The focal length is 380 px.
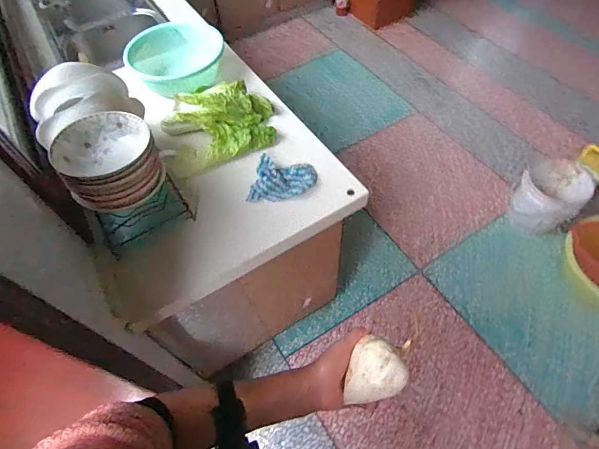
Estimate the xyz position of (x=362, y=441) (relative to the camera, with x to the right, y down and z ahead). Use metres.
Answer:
(0.219, 0.755, 1.305)

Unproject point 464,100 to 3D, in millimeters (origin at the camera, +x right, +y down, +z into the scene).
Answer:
(999, -751, 2275)

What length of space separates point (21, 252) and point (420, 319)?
4.423 feet

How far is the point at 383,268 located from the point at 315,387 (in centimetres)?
120.4

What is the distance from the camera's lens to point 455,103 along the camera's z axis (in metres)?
2.257

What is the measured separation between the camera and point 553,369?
55.68 inches

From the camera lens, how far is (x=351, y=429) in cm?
132.6

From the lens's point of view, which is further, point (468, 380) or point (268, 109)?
point (468, 380)

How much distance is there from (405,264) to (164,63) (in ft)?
4.064

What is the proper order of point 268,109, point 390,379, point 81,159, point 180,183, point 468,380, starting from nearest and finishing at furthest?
point 390,379 < point 81,159 < point 180,183 < point 268,109 < point 468,380

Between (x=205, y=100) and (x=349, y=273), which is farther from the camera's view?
(x=349, y=273)

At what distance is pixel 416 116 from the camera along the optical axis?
2.182 meters

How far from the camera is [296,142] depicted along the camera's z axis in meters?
1.009

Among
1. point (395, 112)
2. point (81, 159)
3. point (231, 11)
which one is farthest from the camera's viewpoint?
point (231, 11)

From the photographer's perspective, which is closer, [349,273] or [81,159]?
[81,159]

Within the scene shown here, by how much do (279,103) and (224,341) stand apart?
36.76 inches

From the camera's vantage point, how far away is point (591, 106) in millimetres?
2203

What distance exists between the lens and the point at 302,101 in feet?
7.500

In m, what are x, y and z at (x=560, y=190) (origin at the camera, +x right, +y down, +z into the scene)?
(1.178, -0.155, 1.693)

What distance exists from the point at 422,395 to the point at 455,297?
429mm

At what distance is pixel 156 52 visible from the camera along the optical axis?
3.877ft

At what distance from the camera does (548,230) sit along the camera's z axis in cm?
169.2

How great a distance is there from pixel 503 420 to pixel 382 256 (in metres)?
0.749
